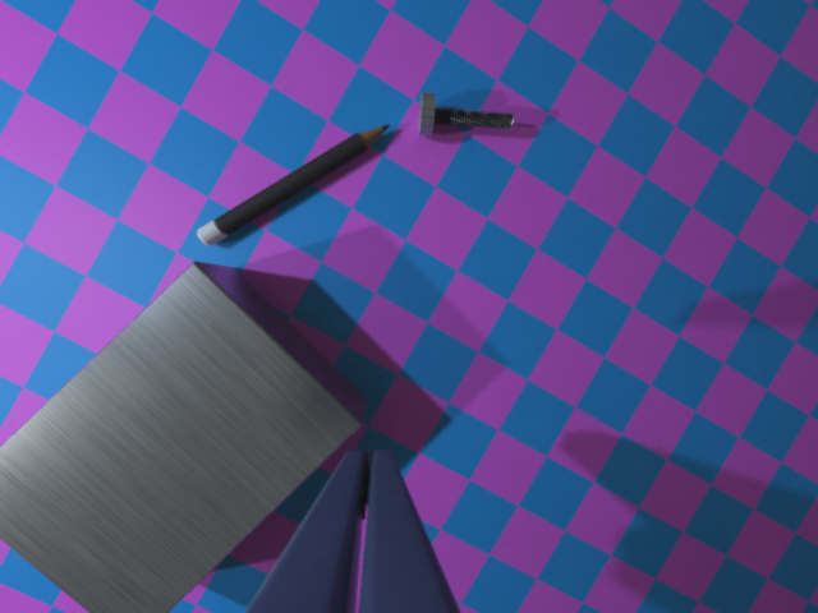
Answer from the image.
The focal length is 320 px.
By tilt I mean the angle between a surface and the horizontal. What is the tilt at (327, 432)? approx. 0°
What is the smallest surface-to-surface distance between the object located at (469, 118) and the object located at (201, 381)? approx. 11.9 centimetres
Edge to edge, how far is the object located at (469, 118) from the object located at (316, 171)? approx. 1.5 centimetres
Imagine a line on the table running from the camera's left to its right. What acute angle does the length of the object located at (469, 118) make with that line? approx. 3°
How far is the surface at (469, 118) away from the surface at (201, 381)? approx. 17.9 centimetres
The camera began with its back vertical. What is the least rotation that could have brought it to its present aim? approx. 85°
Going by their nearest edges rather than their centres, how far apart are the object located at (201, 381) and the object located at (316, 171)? approx. 1.4 centimetres
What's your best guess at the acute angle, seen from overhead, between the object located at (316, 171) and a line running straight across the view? approx. 32°
